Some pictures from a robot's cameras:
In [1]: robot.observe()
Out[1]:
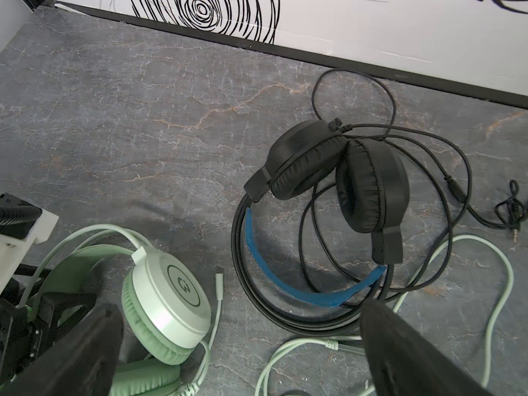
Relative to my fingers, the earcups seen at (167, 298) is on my left.
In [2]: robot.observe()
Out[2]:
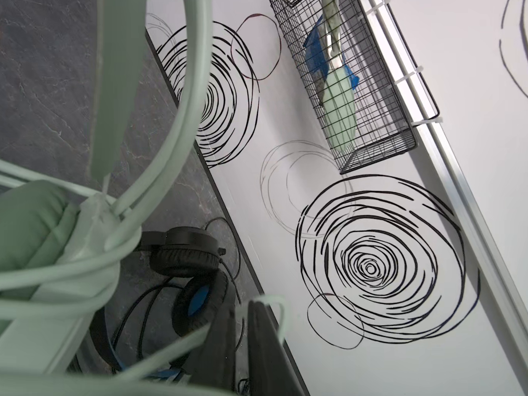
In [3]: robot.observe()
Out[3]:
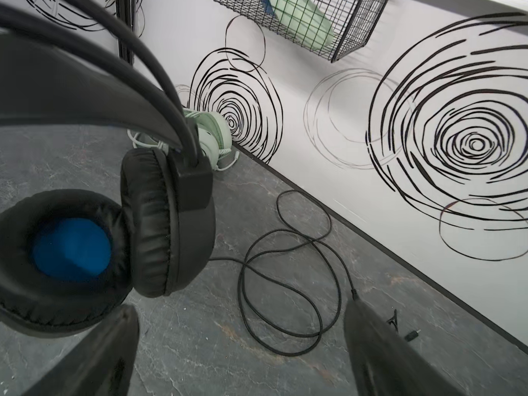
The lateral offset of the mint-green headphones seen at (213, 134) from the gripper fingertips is 5 cm left.
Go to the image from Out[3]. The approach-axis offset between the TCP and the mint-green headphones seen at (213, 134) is 43 cm.
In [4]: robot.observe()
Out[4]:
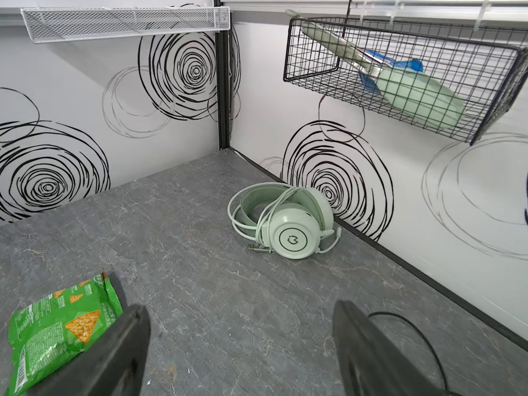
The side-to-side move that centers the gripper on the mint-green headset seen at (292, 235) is 10 cm right.
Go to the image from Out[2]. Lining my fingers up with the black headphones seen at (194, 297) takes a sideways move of 7 cm left.
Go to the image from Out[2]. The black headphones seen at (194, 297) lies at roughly 40 cm from the camera.
